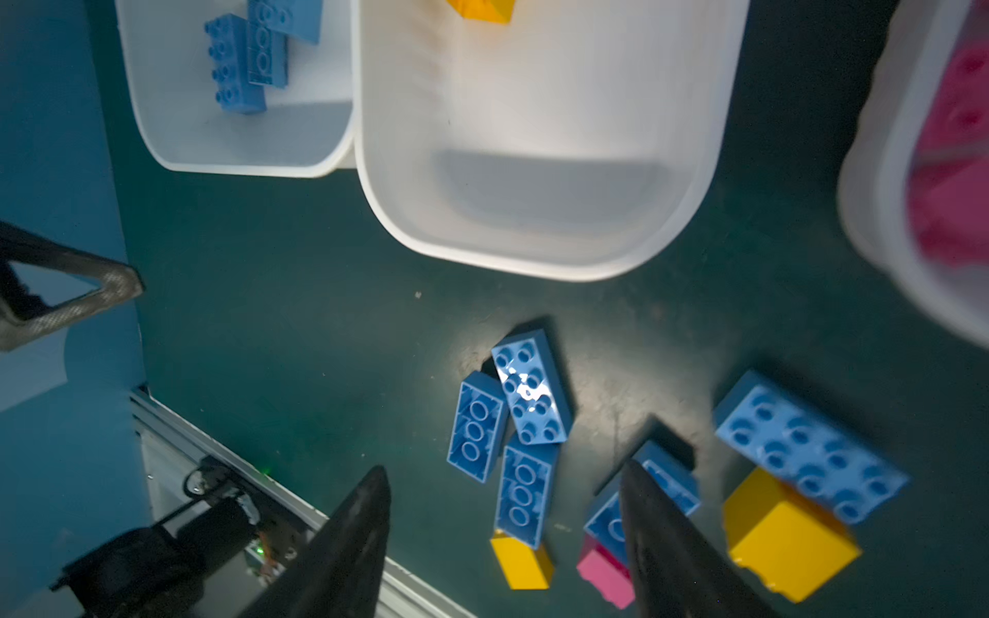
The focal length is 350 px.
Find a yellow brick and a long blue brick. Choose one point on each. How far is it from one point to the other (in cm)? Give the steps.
Yellow brick: pixel (791, 544), depth: about 15.8 cm
Long blue brick: pixel (482, 408), depth: about 23.8 cm
Offset in the image plane: about 14.8 cm
Depth offset = 23.8 - 15.8 = 8.0 cm
Distance = sqrt(offset in the image plane^2 + depth offset^2) = sqrt(14.8^2 + 8.0^2) = 16.8 cm
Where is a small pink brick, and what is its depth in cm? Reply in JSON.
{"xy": [599, 567], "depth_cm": 20.4}
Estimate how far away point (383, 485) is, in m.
0.090
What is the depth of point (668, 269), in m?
0.187
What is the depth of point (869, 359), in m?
0.158
